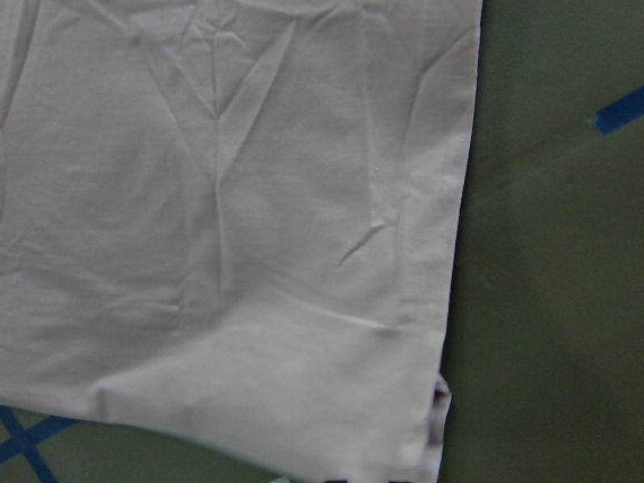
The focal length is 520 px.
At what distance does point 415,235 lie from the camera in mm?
231

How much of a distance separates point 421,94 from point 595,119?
7.1cm

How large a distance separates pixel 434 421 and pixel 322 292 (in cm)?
7.8

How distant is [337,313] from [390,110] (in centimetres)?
9.6

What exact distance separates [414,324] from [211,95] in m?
0.140

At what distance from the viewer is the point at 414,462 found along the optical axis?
0.775 feet

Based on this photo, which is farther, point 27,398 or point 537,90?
point 27,398

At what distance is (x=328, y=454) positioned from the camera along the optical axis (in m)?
0.251

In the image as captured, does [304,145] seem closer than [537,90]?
No

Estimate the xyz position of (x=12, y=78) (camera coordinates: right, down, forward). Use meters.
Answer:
(-0.153, -0.081, 0.257)

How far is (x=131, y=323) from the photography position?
10.62 inches

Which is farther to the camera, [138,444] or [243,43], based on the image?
[138,444]

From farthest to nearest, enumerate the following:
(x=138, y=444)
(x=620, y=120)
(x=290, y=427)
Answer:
1. (x=138, y=444)
2. (x=290, y=427)
3. (x=620, y=120)

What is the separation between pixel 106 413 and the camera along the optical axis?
0.915ft

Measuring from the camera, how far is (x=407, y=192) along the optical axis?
22.9 cm

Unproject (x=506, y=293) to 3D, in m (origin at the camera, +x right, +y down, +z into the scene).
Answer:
(0.081, 0.023, 0.229)

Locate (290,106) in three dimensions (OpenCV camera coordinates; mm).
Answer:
(-14, -61, 233)

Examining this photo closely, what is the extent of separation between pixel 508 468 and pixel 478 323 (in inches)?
2.76

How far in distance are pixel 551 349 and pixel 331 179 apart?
122 mm

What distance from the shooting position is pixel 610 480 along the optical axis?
233mm

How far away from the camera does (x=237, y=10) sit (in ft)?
0.752

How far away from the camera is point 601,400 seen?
22.8 cm

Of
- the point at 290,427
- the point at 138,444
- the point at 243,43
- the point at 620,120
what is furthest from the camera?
the point at 138,444
